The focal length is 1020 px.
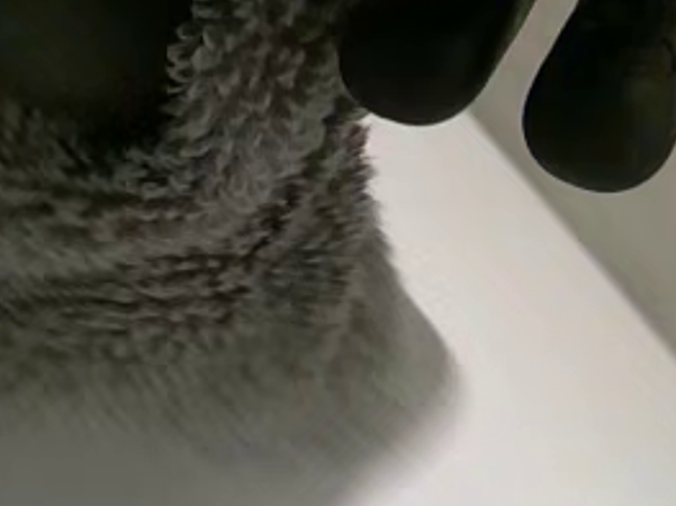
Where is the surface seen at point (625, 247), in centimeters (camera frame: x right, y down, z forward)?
(18.2, -0.4, 65.4)

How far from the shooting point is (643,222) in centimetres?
64.7

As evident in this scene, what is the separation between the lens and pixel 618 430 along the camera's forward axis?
512 millimetres

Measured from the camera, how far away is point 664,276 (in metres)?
0.647

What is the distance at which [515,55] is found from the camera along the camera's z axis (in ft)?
2.167

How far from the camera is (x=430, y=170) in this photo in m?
0.565

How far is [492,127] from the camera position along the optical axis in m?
0.678

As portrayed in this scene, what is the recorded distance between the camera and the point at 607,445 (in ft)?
1.610

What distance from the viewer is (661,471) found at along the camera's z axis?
20.34 inches

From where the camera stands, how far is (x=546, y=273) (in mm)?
588
